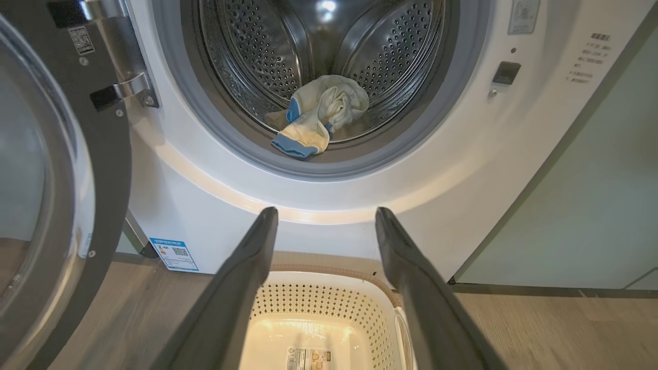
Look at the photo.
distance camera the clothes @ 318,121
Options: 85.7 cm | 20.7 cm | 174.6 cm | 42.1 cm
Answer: 42.1 cm
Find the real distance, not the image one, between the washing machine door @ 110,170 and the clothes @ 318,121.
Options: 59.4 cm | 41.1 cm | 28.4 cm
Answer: 28.4 cm
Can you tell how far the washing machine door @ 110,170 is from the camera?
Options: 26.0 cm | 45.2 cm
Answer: 26.0 cm
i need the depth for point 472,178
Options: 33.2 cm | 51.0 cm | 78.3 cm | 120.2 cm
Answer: 33.2 cm
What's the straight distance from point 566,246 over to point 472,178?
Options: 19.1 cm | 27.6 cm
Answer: 27.6 cm
